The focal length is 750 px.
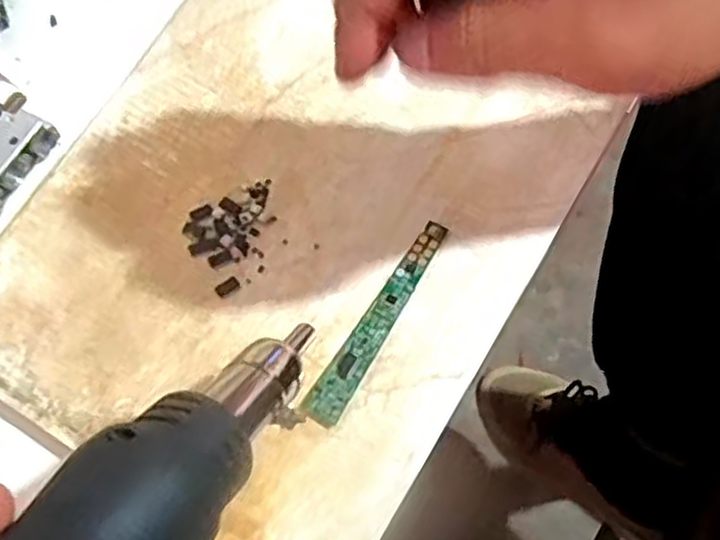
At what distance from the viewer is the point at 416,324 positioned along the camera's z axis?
1.040ft

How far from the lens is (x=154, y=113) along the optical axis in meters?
0.361

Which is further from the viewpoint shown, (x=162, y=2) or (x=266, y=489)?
(x=162, y=2)

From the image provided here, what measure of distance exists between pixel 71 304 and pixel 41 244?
0.109 ft

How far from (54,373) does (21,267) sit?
52 millimetres

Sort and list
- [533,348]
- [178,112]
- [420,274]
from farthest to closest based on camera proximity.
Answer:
[533,348] → [178,112] → [420,274]

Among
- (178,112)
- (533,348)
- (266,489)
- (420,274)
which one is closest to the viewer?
(266,489)

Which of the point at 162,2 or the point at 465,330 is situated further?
the point at 162,2

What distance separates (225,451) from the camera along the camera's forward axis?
194 millimetres

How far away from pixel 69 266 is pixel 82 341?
3.6 centimetres

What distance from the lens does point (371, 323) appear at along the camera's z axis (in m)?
0.317

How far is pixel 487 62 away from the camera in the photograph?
21.7 cm

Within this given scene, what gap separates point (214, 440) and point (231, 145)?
0.191 meters

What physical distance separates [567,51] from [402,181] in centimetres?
14.4

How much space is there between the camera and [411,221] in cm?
33.9

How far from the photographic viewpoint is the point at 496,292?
32.5 cm

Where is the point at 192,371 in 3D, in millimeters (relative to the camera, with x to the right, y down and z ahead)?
(-70, 42, 311)

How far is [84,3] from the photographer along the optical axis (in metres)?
0.401

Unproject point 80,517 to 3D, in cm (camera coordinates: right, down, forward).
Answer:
(-5.9, 5.2, 15.7)

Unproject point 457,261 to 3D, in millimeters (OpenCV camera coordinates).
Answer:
(43, -4, 329)

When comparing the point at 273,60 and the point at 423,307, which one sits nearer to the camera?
the point at 423,307

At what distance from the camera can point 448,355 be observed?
12.34 inches

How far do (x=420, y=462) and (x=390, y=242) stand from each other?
9.8 centimetres
